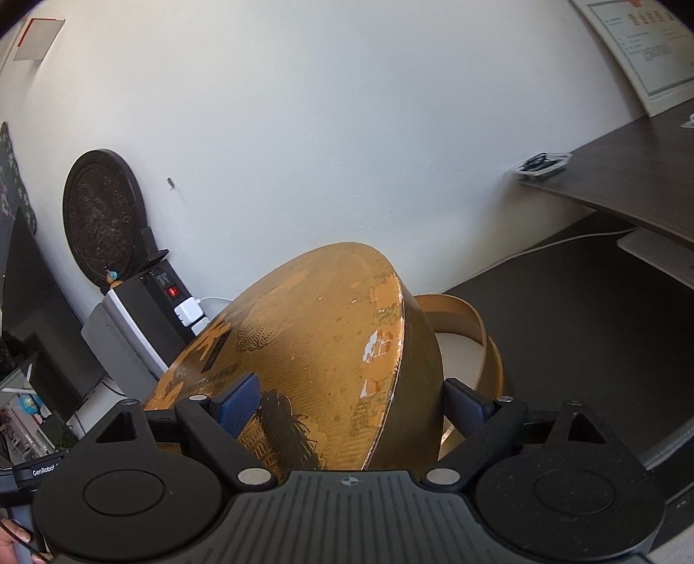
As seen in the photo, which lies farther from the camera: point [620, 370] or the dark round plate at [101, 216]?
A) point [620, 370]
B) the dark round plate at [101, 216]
B) the dark round plate at [101, 216]
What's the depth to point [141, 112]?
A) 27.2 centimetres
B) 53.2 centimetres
B) 53.2 centimetres
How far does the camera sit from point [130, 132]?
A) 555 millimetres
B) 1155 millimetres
A) 555 millimetres
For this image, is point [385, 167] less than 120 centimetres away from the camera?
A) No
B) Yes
B) Yes
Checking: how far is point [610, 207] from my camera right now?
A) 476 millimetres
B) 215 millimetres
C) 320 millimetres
B) 215 millimetres
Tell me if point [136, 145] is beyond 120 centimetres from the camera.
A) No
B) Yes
A) No
